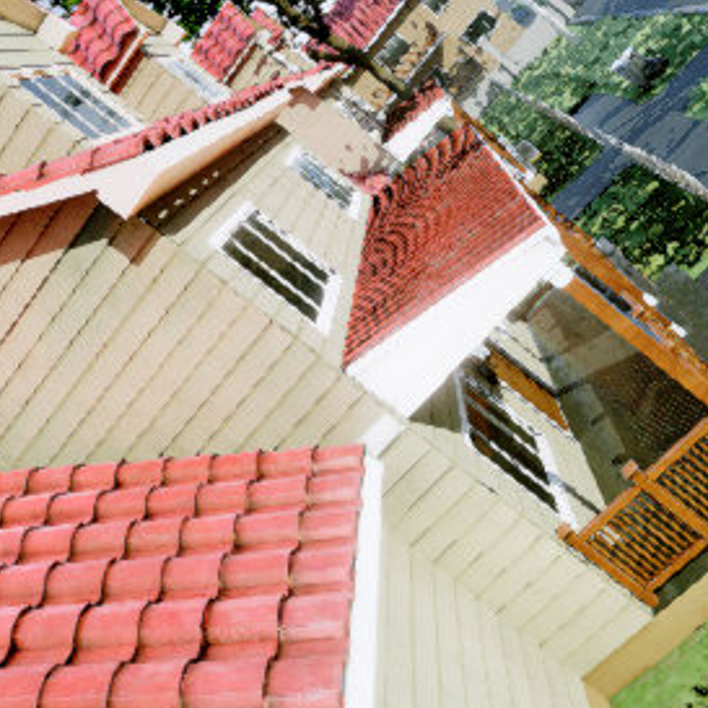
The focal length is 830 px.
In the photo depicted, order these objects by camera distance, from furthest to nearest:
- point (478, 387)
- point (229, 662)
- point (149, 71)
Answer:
point (149, 71) > point (478, 387) > point (229, 662)

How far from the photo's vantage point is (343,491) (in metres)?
6.57

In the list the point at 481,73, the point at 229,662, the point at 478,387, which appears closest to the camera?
the point at 229,662

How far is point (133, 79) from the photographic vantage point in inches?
454

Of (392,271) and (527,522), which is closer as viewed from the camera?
(527,522)

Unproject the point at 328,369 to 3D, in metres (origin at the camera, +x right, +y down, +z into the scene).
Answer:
(-0.25, 0.10, 7.14)

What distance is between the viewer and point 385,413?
7.23 m

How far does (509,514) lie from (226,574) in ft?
9.35

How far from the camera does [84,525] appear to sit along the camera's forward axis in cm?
653

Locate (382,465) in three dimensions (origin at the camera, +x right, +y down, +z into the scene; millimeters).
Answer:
(208, 928, 7388)

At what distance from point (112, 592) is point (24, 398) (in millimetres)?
2448

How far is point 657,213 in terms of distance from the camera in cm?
1447

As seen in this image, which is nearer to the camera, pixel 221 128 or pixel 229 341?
pixel 229 341

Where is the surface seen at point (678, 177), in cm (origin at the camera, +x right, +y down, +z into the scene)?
(489, -276, 1301)

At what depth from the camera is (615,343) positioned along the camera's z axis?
1172cm

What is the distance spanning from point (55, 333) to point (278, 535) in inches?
109

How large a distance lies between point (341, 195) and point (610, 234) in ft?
17.9

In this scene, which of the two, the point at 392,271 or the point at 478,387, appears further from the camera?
the point at 478,387

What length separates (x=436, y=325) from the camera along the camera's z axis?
7.00 metres

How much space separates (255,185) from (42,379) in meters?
3.84

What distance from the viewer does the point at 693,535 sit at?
807 cm

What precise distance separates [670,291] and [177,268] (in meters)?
7.63

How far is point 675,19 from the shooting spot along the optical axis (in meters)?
22.1
